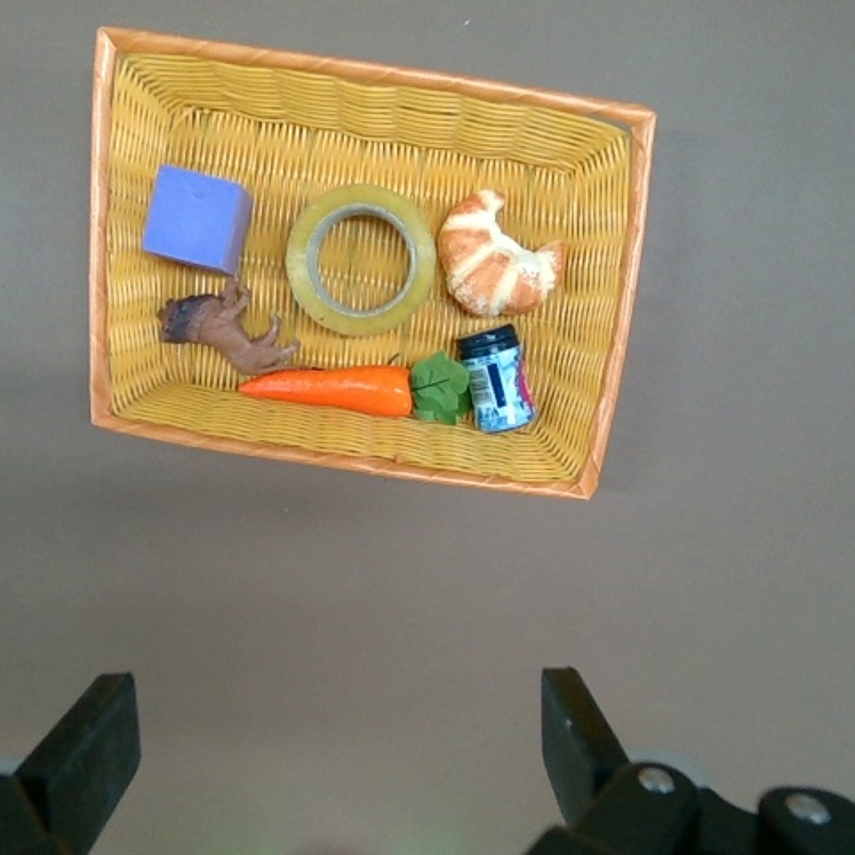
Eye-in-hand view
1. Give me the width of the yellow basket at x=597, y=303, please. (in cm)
39.3 cm wide.
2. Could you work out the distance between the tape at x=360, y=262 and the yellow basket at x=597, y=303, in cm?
About 18.8 cm apart.
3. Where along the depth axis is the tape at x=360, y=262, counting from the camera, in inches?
Looks like 21.8 in.
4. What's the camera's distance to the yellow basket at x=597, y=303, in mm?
Around 529 mm.
